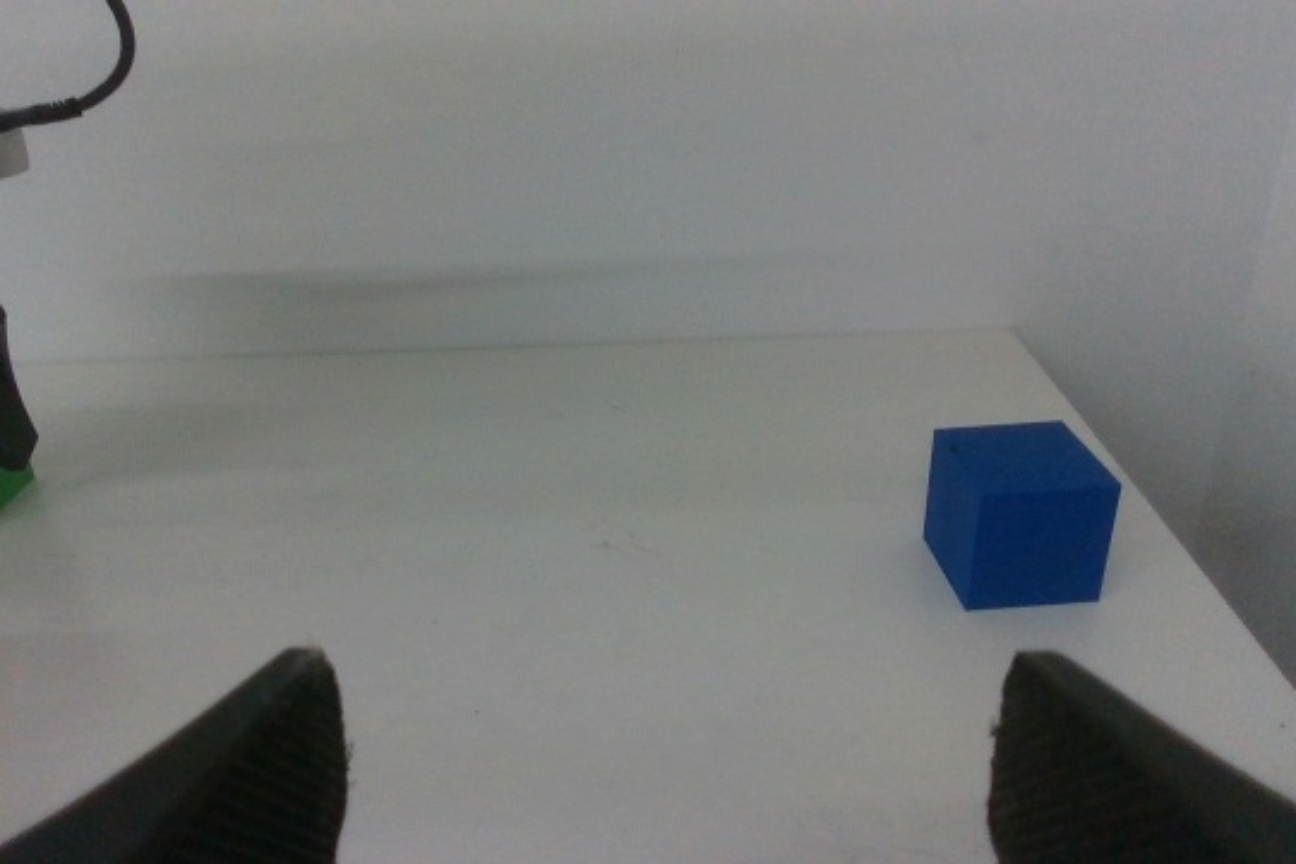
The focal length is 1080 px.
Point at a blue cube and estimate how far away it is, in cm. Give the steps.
Position in the image: (1023, 502)
Endpoints: (924, 521), (1117, 508)
Size in the image = sqrt((1117 - 924)**2 + (521 - 508)**2) = 193 px
Real size ~ 7.2 cm
Distance = focal length * real size / size in the image = 1080 * 7.2 / 193 = 40.3 cm
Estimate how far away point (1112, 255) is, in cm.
62.4
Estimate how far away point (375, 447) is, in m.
0.54
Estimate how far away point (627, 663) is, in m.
0.38
